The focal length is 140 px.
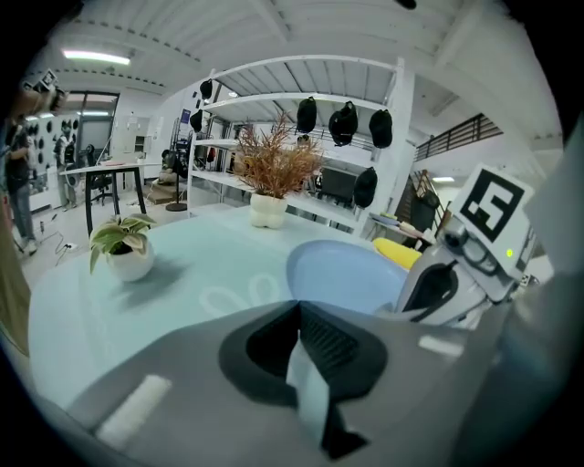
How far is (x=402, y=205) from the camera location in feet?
9.964

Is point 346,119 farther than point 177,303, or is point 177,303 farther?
point 346,119

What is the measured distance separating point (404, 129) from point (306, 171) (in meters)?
1.492

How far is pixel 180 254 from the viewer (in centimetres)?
17.3

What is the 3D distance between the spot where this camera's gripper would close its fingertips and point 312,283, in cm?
8.6

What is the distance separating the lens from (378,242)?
1.210ft

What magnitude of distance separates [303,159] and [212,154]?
573.1cm

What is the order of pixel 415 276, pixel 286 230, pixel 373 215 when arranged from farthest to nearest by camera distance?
pixel 373 215 → pixel 286 230 → pixel 415 276

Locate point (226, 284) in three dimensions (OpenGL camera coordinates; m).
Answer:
(-0.088, -0.067, -0.158)

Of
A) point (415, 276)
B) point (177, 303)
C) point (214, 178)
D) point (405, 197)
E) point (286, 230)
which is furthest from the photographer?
point (405, 197)

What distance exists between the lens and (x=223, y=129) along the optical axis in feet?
13.962

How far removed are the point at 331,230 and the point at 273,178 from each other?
0.269 metres

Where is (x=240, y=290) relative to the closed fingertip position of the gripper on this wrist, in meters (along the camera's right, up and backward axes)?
(-0.076, -0.019, -0.045)

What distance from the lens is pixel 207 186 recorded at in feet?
6.916

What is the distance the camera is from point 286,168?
277mm

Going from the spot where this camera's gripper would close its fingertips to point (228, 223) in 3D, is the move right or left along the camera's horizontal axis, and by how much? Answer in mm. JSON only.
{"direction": "left", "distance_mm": 171}

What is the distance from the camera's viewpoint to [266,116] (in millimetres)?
1303

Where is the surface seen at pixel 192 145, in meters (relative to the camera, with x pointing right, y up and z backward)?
(-1.225, 1.021, -1.232)

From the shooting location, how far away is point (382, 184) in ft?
3.820

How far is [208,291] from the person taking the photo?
0.456ft

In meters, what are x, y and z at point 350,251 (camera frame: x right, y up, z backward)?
(0.118, -0.042, -0.282)

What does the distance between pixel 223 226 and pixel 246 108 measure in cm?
158.2

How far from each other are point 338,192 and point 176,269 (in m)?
1.642

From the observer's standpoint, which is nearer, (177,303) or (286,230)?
(177,303)

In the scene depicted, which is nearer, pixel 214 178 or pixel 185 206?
pixel 214 178

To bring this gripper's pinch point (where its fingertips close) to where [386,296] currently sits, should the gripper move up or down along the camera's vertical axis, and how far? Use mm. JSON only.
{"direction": "down", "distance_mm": 58}

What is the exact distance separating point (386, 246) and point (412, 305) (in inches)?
10.32
